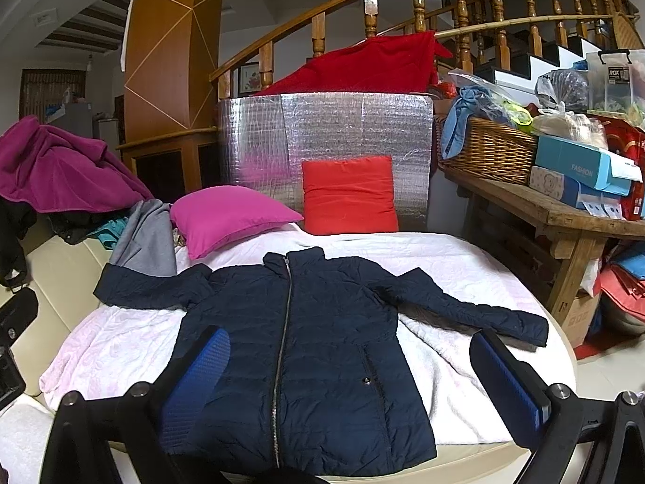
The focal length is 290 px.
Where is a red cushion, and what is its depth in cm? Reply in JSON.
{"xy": [349, 197], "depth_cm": 119.1}
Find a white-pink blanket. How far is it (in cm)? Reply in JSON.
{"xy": [119, 347], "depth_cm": 47.4}
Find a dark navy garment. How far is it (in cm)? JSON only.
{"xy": [315, 392], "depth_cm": 41.2}
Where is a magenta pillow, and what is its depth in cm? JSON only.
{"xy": [218, 216], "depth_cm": 82.0}
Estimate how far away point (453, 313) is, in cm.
53.1
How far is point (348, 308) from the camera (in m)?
0.62
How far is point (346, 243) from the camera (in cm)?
99.8
